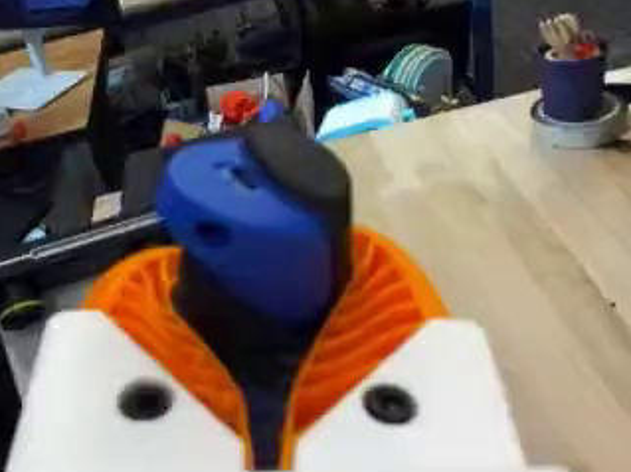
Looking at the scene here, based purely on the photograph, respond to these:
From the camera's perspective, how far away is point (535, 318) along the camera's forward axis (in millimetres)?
652

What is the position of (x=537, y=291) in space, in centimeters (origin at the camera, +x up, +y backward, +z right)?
(-4.9, -68.0, 19.8)

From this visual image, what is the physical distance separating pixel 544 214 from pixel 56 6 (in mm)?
1029

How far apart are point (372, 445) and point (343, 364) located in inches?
0.90

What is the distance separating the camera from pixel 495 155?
2.850ft

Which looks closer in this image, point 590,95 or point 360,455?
point 360,455

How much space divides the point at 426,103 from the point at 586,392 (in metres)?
0.634

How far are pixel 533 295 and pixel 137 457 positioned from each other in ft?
2.001

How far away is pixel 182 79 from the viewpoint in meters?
2.287

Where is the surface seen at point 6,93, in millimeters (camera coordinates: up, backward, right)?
(310, -1508, -672)

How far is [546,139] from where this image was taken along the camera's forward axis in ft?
2.852

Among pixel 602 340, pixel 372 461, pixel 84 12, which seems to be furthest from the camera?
pixel 84 12

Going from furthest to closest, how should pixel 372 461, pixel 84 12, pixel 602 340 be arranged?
1. pixel 84 12
2. pixel 602 340
3. pixel 372 461

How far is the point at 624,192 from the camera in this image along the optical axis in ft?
2.574

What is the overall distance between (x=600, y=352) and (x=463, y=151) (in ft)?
1.086

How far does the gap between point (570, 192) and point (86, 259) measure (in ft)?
2.019

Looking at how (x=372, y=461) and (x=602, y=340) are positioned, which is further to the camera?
(x=602, y=340)

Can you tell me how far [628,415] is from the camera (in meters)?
0.567

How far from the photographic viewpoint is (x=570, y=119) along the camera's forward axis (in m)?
0.853

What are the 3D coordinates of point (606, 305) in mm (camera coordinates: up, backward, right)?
(-59, -660, 250)

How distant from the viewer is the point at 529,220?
76.3 cm

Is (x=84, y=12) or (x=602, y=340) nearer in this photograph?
(x=602, y=340)

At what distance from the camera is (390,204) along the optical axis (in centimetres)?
80.7
